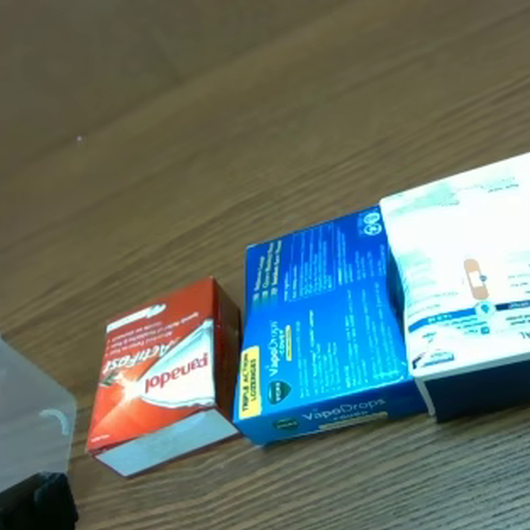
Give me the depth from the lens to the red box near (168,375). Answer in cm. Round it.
26

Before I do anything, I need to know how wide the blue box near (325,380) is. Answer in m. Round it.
0.07

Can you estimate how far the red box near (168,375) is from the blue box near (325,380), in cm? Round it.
8

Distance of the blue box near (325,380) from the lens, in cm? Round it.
23

